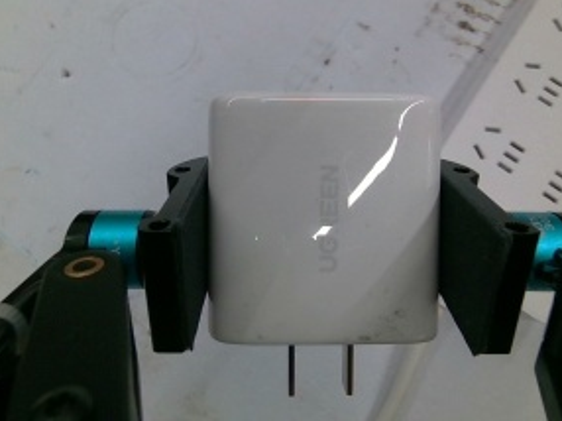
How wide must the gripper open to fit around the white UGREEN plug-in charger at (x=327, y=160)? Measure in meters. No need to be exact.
0.05 meters
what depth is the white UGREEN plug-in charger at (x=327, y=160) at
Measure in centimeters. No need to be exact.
9 centimeters
